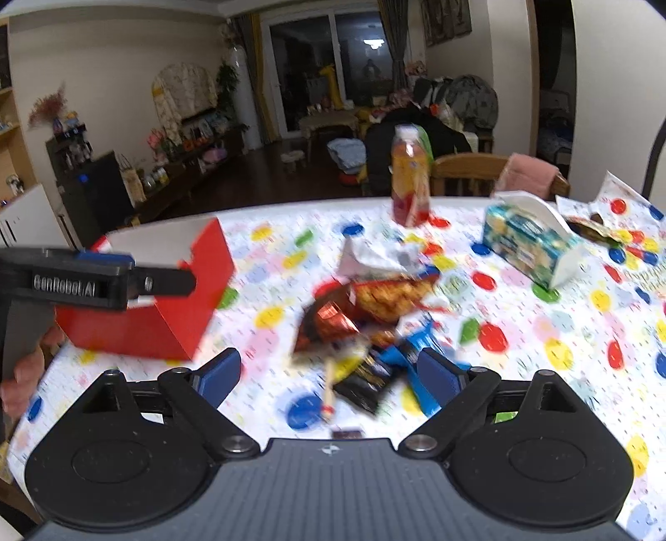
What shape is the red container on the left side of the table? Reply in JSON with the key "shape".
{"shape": "rectangular box"}
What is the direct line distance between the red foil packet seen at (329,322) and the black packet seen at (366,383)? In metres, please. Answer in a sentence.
The red foil packet seen at (329,322) and the black packet seen at (366,383) are 0.075 m apart.
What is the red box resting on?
The table with the spotted cloth
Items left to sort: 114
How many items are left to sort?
There are 114 items left to sort.
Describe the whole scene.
A table with a colorful spotted cloth holds a pile of snack packets, a bottle, a tissue pack and an open red box. Black gripper jaws with blue pads are in the foreground, and part of another gripper and a hand show at the left. Behind the table is a home interior with a glass door, chairs and a dark cabinet.
